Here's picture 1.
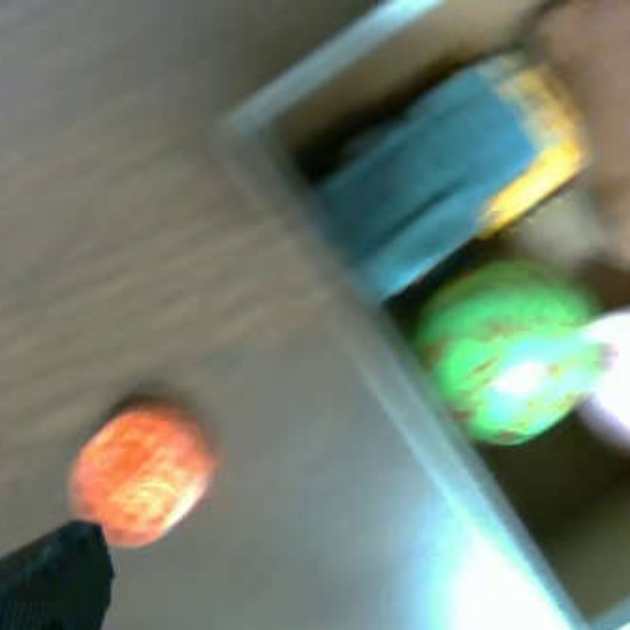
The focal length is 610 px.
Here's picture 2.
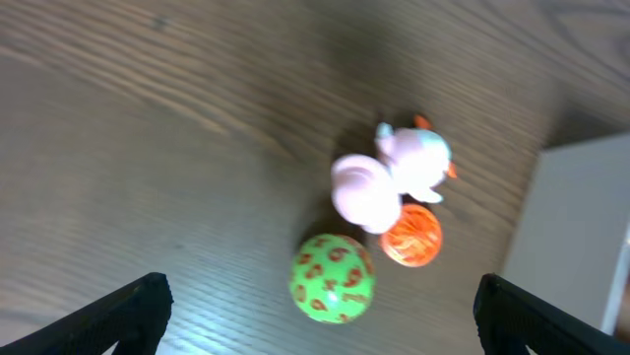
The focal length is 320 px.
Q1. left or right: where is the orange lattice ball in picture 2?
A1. right

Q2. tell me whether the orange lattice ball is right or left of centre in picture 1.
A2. left

